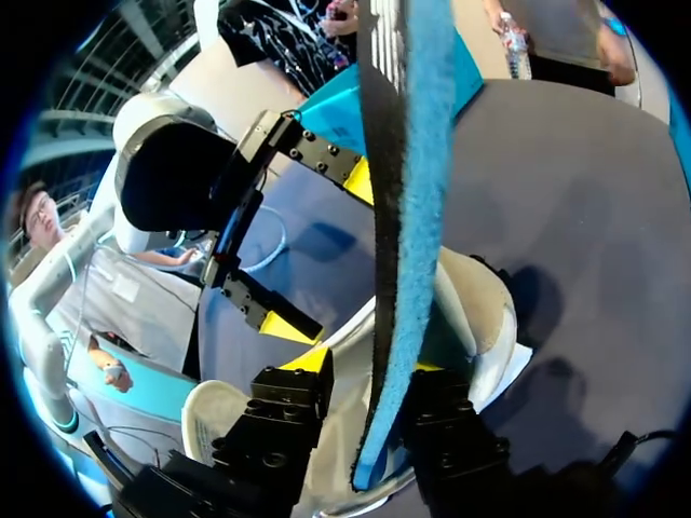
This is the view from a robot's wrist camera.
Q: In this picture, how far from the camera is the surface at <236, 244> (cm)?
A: It's 15.3 centimetres away.
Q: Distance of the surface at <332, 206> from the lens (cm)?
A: Roughly 38.0 centimetres from the viewpoint.
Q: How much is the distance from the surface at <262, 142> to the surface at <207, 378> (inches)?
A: They're about 21.7 inches apart.
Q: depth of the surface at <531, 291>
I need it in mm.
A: 142 millimetres.
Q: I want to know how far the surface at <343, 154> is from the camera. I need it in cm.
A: Roughly 11.4 centimetres from the viewpoint.
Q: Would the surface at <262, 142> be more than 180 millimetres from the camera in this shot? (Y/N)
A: N.
